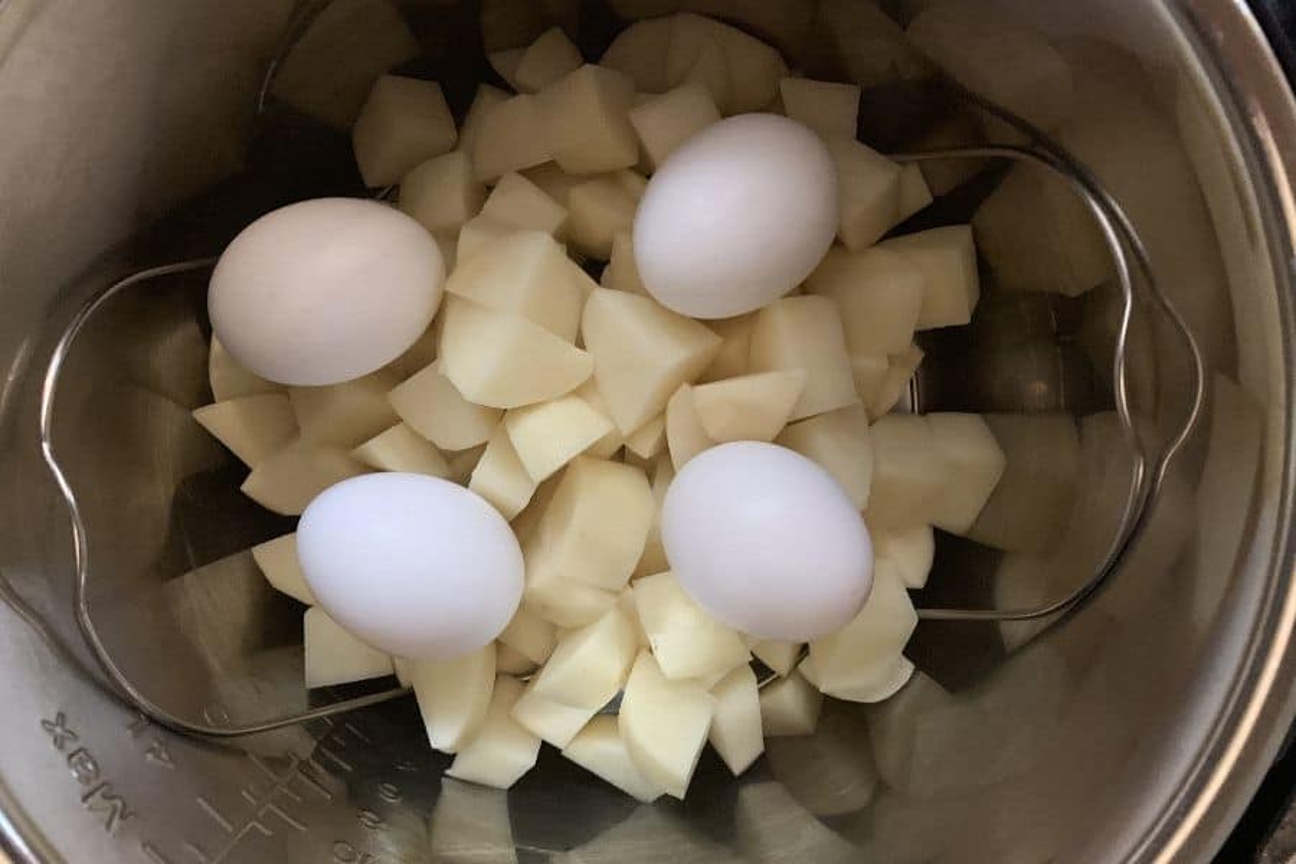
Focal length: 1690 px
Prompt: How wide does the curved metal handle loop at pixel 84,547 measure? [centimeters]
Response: Approx. 10.2 cm.

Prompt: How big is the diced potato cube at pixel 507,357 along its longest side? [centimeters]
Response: Approx. 4.3 cm.

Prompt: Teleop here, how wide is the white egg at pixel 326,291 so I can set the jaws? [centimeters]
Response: Approx. 4.4 cm.

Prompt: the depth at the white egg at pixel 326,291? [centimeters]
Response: Approx. 39.7 cm.

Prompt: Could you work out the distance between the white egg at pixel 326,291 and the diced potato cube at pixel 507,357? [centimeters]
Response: Approx. 4.7 cm.

